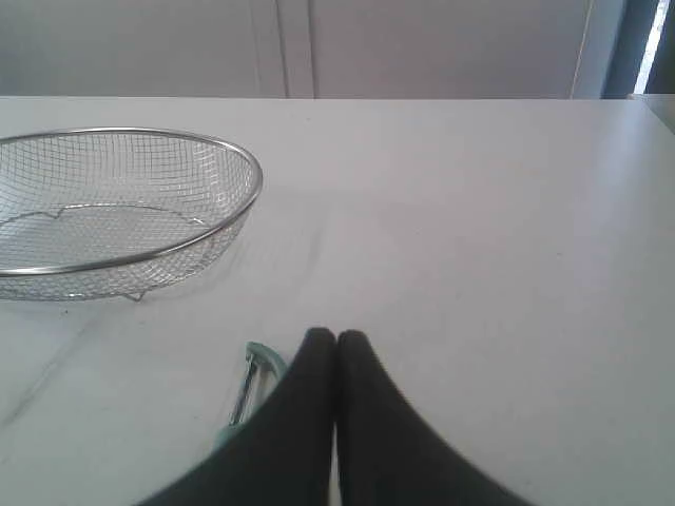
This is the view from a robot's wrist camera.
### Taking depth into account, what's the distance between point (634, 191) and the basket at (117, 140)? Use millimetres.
474 mm

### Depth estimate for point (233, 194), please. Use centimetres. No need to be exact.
45 cm

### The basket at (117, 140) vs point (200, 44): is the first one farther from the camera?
No

